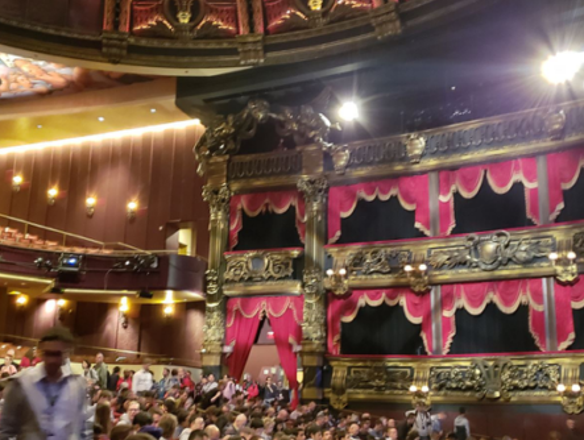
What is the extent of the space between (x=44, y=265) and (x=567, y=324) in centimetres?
1274

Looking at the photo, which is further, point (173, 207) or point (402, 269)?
point (173, 207)

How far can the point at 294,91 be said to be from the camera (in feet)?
55.6

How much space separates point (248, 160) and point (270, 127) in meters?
0.98

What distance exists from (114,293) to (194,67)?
253 inches

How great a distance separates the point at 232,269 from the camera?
54.9 feet

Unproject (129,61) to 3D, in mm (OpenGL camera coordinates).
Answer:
(-3918, 3833, -16876)

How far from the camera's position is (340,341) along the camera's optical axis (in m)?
15.5

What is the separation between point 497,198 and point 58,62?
34.8 ft

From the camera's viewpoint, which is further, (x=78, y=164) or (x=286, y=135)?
(x=78, y=164)

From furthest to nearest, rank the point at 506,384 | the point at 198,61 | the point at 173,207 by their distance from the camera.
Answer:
the point at 173,207
the point at 198,61
the point at 506,384

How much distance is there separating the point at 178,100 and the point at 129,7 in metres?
2.53

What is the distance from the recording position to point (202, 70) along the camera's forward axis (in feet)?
55.6

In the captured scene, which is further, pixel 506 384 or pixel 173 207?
pixel 173 207

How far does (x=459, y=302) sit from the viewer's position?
14676 mm

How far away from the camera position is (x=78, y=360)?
19144mm

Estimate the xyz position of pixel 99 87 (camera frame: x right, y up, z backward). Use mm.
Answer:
(-5260, 3619, -19012)

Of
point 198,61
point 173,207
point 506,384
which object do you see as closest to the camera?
point 506,384

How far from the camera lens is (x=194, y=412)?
28.1ft

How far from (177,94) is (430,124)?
252 inches

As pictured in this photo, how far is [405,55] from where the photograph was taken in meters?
15.3

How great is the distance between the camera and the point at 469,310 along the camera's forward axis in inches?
575

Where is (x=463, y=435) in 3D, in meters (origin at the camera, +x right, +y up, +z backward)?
(3.08, -3.91, -13.02)
